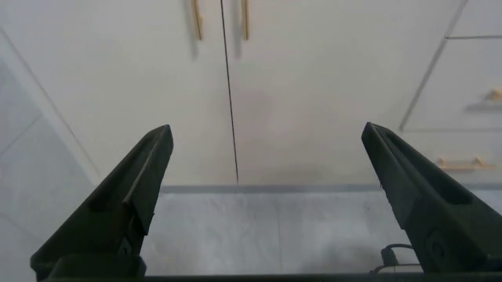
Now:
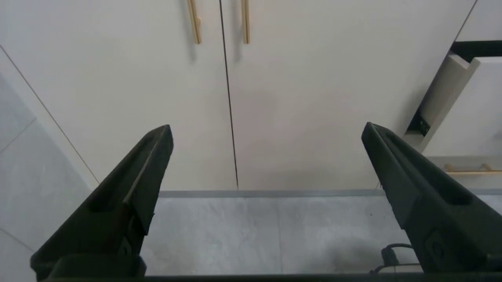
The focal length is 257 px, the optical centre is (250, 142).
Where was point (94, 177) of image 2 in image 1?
[98, 173]
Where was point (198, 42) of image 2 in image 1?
[200, 39]
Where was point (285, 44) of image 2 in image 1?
[283, 42]
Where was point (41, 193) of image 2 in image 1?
[47, 188]
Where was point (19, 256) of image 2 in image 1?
[26, 248]
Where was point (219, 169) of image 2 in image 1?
[219, 165]
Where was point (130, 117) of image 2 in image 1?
[133, 113]
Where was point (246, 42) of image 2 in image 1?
[246, 39]
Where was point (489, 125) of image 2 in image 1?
[482, 121]
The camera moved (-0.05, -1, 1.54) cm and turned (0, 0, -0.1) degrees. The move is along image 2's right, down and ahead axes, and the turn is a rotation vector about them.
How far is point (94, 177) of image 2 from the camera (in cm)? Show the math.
Match in image 1: (98, 173)
Lens distortion: small
With the camera's turn undone = (98, 173) rotated by (0, 0, 0.1) degrees = (98, 173)
Parallax in x = 98 − 94 = 4 px, too small to triangulate
Depth by eye ≈ 64.2 cm
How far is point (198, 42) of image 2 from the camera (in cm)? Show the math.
Match in image 1: (200, 39)
Lens distortion: small
With the camera's turn undone = (200, 39) rotated by (0, 0, 0.1) degrees = (200, 39)
Parallax in y = 39 − 42 = -3 px, too small to triangulate
Depth by eye ≈ 40.5 cm
